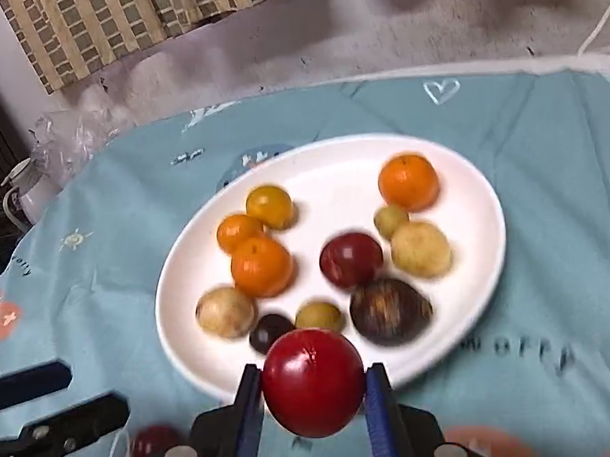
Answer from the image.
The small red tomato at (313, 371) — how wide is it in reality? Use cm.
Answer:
around 2.9 cm
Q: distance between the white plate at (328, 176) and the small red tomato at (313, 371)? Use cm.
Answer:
around 28.7 cm
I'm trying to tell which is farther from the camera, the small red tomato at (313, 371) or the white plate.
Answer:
the white plate
